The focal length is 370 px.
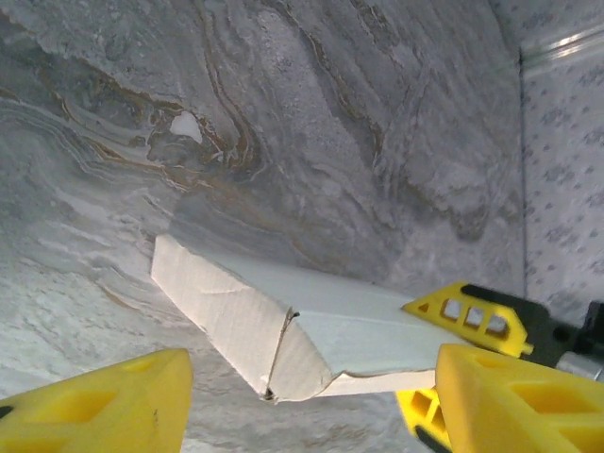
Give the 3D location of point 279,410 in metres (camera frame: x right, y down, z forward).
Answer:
(-0.019, 0.133, 0.267)

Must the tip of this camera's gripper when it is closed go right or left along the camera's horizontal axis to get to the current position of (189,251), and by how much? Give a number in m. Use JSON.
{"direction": "left", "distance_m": 0.058}

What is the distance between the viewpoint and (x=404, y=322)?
0.165 metres

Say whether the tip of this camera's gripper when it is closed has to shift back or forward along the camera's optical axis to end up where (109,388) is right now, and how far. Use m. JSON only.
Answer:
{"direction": "back", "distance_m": 0.022}

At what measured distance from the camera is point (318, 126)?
31.6cm

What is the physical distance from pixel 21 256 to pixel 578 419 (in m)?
0.216

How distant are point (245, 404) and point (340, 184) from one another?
0.191m

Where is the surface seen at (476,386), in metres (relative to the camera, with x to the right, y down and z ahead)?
(0.033, 0.031, 0.072)

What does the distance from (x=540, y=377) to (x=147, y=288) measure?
0.198 m

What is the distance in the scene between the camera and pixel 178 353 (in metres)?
0.086

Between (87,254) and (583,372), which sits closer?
(583,372)

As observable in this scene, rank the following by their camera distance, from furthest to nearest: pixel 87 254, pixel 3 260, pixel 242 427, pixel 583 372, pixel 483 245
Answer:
pixel 483 245 → pixel 242 427 → pixel 87 254 → pixel 3 260 → pixel 583 372

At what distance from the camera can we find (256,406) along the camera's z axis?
0.255 meters

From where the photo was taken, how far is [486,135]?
0.551 metres

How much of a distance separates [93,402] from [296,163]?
244mm

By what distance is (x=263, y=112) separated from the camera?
279mm

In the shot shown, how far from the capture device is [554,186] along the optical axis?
687 millimetres

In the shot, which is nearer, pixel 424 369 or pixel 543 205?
pixel 424 369

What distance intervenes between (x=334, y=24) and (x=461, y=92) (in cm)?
24.9

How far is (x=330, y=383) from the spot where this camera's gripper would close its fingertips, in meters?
0.010

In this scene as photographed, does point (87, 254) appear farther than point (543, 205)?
No

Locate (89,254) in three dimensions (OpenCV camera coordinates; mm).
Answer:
(-115, 14, 195)

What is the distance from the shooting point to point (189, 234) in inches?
9.16

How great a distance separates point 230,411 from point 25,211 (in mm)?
168

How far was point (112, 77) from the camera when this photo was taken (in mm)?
209

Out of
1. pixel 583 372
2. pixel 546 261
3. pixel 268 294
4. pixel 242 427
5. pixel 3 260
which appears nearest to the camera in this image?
pixel 268 294

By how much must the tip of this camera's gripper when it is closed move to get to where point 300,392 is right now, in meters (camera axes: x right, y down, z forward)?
(-0.003, 0.012, 0.012)
